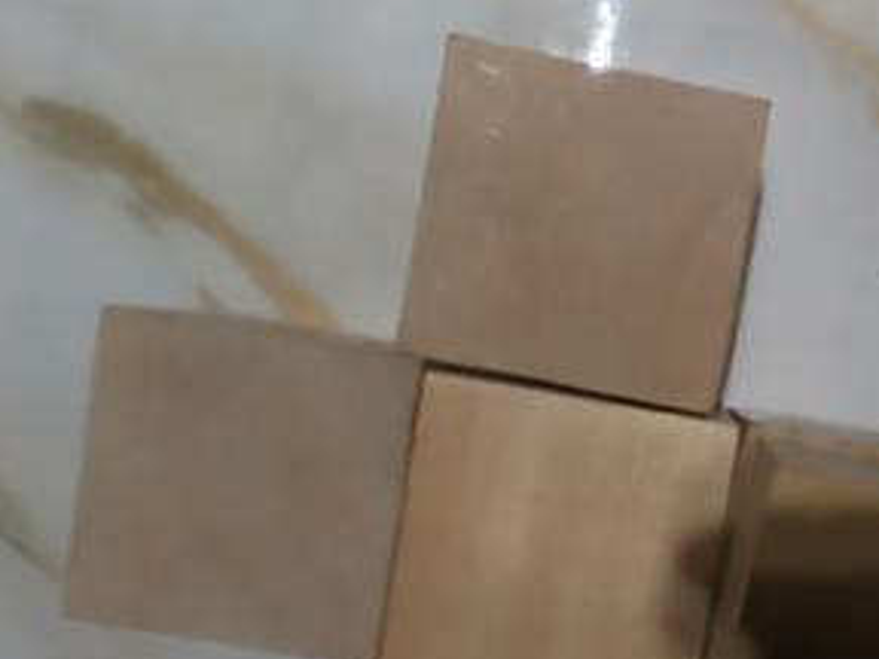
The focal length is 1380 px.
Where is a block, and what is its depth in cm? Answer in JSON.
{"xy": [596, 166], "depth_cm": 24.4}
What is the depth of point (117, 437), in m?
0.250
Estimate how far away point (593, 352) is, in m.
0.247
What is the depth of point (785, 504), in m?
0.192
